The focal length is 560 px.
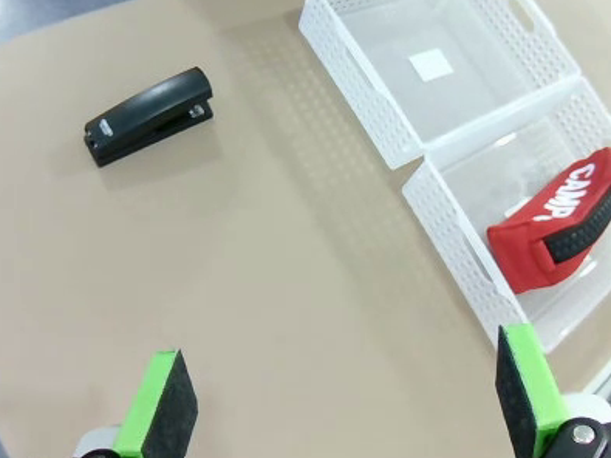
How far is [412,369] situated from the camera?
1.646 feet

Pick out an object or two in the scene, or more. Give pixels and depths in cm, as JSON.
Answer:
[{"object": "tabletop", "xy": [256, 277], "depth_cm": 48.4}]

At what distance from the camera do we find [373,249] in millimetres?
529

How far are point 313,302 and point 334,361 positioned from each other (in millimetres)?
55

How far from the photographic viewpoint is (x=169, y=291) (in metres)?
0.46

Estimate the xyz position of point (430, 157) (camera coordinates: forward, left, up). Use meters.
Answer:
(0.505, -0.115, 0.065)

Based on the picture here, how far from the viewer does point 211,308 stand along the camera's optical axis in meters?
0.46

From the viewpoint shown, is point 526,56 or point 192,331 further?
point 526,56

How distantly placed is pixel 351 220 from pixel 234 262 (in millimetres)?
122

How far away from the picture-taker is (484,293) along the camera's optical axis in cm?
50.3

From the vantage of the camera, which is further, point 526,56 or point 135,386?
point 526,56

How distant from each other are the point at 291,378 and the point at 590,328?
0.36 m

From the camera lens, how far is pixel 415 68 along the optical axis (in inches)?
24.44

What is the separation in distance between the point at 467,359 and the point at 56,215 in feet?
1.32

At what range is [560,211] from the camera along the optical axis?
544mm

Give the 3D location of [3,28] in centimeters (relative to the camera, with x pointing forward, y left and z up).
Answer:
(142.9, 90.0, 58.7)

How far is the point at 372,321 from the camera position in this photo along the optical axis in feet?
1.66

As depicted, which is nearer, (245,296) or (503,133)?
(245,296)
